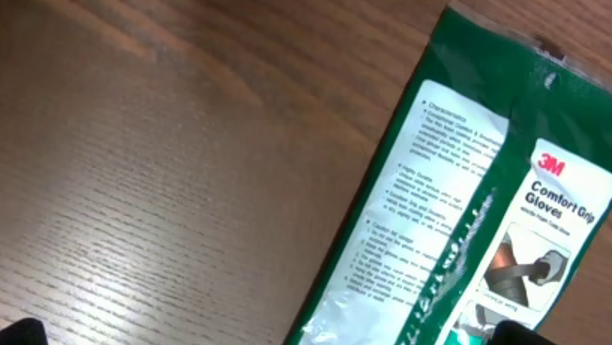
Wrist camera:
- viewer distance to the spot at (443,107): 26.0 cm
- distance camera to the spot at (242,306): 26.0 cm
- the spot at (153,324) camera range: 25.2 cm
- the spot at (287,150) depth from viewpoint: 25.4 cm
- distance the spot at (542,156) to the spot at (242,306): 17.9 cm
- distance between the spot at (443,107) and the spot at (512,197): 6.1 cm
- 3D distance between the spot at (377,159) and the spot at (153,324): 14.7 cm
